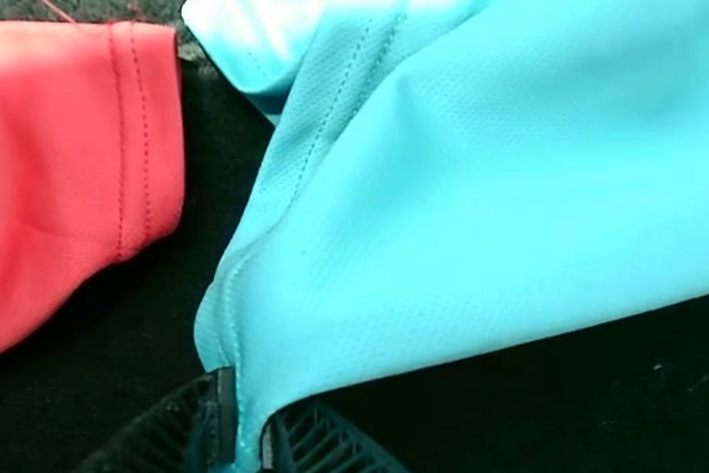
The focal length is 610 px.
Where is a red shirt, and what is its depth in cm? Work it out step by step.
Location: (2, 194)
Edge pixels: (33, 22), (33, 330)
Size in the image = 330 - 22 = 308 px
Real size: about 8.8 cm
Distance from the camera = focal length * real size / size in the image = 610 * 8.8 / 308 = 17.4 cm
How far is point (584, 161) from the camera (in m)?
0.16
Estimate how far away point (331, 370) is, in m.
0.13
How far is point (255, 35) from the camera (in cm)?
16.6
